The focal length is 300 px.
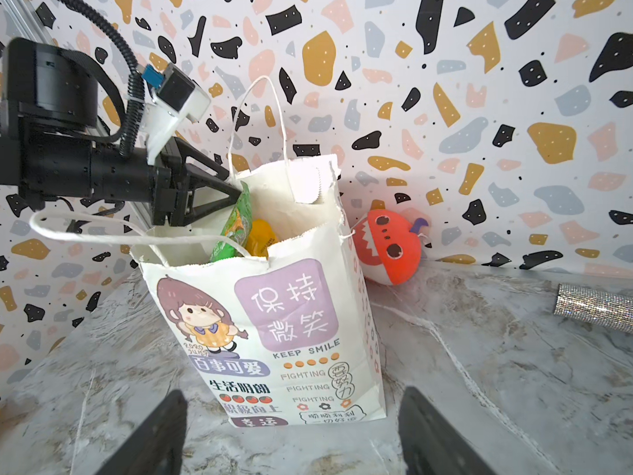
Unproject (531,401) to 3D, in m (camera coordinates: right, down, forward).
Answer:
(0.235, 0.169, 0.347)

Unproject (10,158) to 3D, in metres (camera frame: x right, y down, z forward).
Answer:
(-0.259, -0.062, 0.229)

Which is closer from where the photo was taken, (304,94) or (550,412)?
(550,412)

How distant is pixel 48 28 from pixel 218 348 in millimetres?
724

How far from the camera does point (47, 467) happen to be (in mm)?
392

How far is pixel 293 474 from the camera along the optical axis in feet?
1.10

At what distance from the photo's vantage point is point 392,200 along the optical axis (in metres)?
0.53

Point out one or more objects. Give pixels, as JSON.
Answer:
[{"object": "snacks", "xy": [259, 239]}]

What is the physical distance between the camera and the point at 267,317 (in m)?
0.25

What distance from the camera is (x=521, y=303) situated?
0.44 meters

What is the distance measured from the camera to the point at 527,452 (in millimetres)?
313

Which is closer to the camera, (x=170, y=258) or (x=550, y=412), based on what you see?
(x=170, y=258)

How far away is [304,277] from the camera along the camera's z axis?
0.743 ft

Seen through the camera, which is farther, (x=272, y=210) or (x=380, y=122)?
(x=380, y=122)

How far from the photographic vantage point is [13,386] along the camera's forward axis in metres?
0.57

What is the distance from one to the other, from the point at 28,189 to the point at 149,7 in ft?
1.25

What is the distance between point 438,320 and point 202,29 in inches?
22.02

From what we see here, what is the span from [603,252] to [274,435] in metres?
0.51
